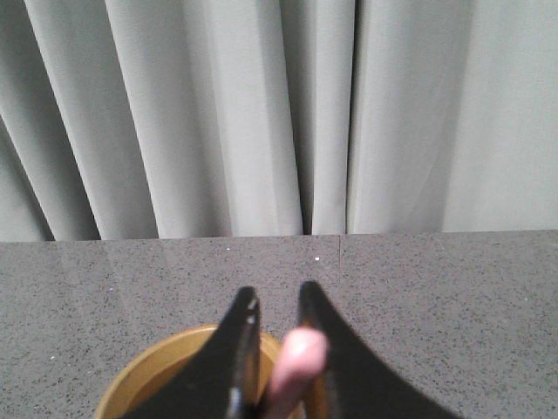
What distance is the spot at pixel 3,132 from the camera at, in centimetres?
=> The depth is 53 centimeters.
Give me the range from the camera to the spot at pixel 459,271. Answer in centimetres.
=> That's 44 centimeters.
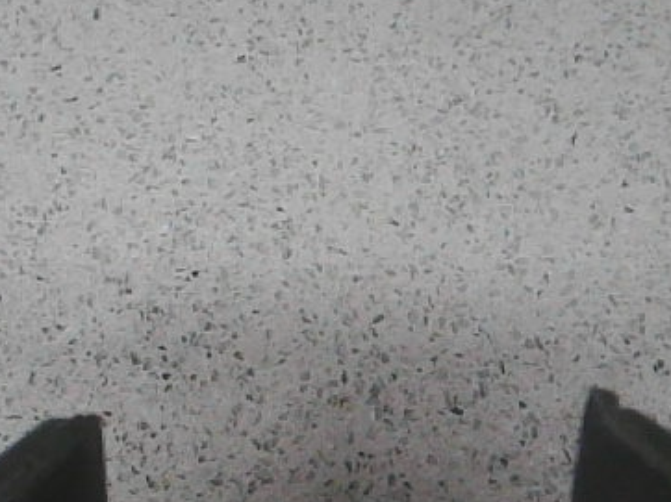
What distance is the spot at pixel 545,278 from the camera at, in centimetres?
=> The depth is 26 centimeters.
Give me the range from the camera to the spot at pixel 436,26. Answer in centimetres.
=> That's 29 centimeters.
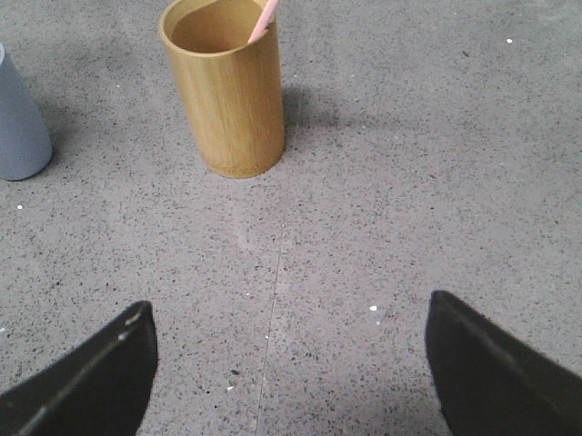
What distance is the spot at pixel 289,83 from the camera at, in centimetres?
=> The depth is 46 centimeters.
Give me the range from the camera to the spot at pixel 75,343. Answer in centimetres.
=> That's 32 centimeters.
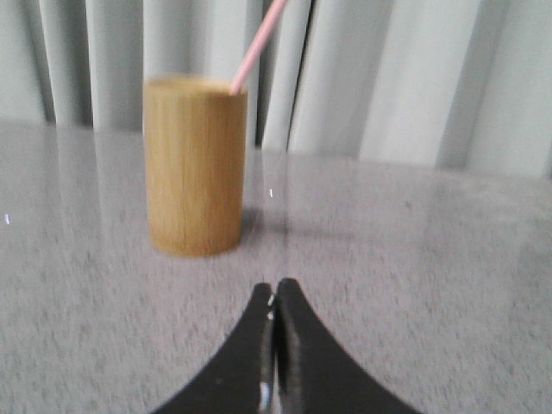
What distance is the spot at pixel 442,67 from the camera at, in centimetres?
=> The depth is 62 centimeters.
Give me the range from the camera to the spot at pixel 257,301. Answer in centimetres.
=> That's 10 centimeters.
